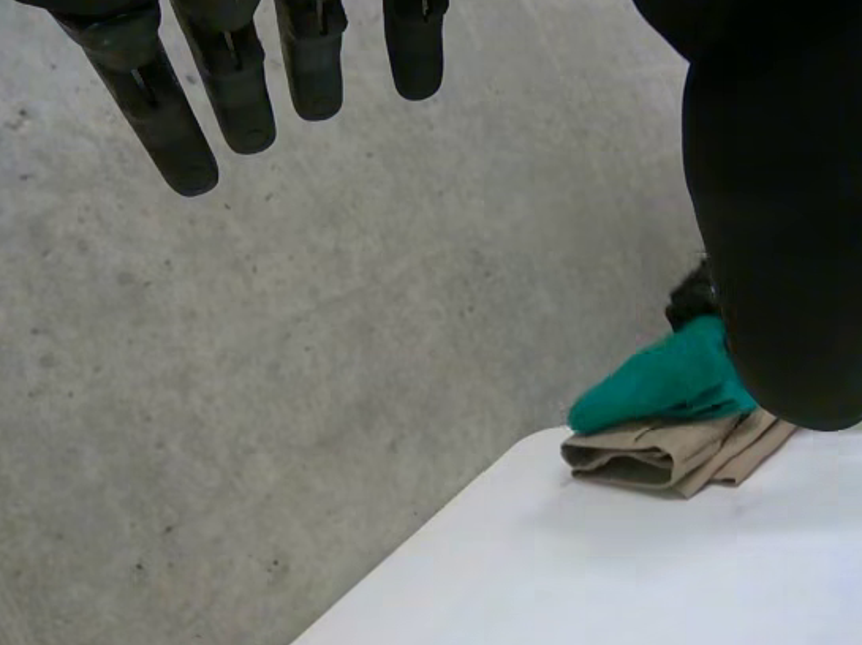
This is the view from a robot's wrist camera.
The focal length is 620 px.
Longest visible extent of the tan garment at 680,456 (inches)? Number only. Answer: 7.9
Let's figure out how wide the tan garment at 680,456 is. Use inches. Number only. Answer: 2.6
For the log: distance between the tan garment at 680,456 and the green cloth at 684,377 (inches)? Number only. Answer: 2.7
How far from the camera would you say the tan garment at 680,456 is (inches)? Number only. Answer: 21.1
